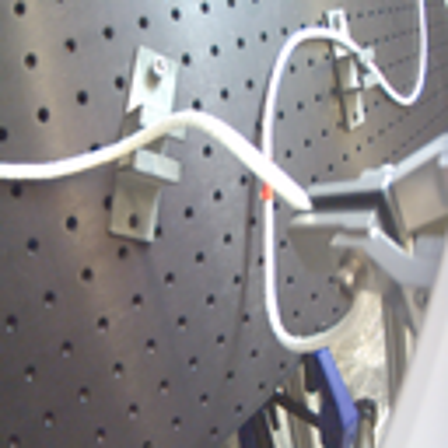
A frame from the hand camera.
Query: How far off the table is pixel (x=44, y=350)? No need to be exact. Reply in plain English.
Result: Measured up from the table, pixel (x=44, y=350) is at 0 cm.
